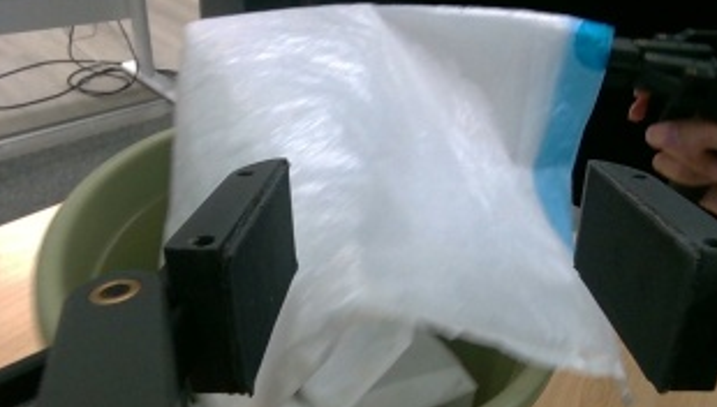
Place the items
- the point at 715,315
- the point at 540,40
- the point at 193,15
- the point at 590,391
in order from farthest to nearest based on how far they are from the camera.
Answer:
the point at 193,15 > the point at 590,391 > the point at 540,40 > the point at 715,315

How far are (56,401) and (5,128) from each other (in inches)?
78.66

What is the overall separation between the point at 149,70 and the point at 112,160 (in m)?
1.987

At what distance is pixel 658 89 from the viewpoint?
26.6 centimetres

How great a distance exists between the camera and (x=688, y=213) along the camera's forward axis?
0.081 metres

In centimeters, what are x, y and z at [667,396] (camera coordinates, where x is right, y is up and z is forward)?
(26.2, -16.4, 39.8)

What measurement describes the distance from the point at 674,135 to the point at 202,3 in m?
2.116

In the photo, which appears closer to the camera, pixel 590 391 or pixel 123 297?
pixel 123 297

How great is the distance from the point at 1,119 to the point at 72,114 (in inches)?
7.77

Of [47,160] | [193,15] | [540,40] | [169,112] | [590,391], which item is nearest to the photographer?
[540,40]

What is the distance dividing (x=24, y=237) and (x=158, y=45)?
2.110 metres

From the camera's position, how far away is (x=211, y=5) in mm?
1997

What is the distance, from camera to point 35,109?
1.817 m

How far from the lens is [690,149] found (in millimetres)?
277

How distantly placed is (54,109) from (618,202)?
81.77 inches

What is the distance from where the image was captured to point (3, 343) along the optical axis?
1.267 ft

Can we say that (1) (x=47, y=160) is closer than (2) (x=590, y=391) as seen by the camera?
No

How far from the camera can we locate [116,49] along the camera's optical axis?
7.314 feet

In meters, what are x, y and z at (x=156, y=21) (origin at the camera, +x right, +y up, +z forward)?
(-0.980, 0.888, 2.570)

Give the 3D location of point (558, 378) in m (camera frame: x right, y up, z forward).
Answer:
(0.168, -0.147, 0.404)

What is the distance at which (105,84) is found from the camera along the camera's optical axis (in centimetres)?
202.0

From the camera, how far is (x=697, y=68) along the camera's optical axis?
0.255 meters

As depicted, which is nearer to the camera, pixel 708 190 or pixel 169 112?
pixel 708 190
